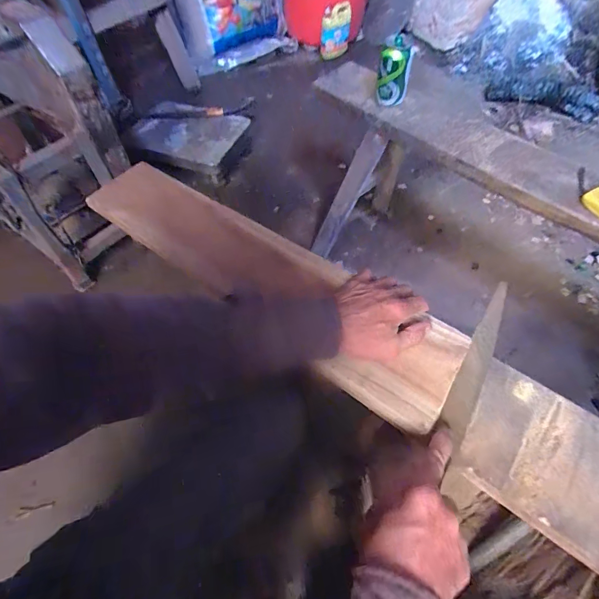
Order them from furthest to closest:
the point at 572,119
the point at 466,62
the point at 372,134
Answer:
the point at 466,62
the point at 572,119
the point at 372,134

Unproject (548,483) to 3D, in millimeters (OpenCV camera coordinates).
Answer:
(262, 194, 376)

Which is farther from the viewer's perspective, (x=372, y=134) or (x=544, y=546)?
(x=372, y=134)

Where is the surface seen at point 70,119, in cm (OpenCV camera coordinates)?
(-56.8, -44.7, 88.3)

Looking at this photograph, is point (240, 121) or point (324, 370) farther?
point (240, 121)

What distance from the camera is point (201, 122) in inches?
54.08

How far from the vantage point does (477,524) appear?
1.712ft

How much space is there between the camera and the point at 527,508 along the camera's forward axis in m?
0.365

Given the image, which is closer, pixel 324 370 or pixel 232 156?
pixel 324 370

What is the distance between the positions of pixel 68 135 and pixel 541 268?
1400 millimetres

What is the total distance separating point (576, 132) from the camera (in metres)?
1.515

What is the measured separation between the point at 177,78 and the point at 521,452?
232.5 cm

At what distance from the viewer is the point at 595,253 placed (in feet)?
3.700

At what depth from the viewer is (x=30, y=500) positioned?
0.793 meters

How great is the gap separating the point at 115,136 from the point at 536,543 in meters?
1.211

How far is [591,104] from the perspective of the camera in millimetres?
1538

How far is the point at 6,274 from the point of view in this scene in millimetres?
1028

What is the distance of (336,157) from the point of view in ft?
3.795

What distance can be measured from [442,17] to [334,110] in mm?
1316

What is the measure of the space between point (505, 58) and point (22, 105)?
6.730 ft

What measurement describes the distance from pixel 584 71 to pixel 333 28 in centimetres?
124.6

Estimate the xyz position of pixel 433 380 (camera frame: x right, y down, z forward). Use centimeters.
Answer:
(15.3, 9.2, 40.7)

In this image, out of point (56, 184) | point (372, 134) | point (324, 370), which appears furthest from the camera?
point (56, 184)
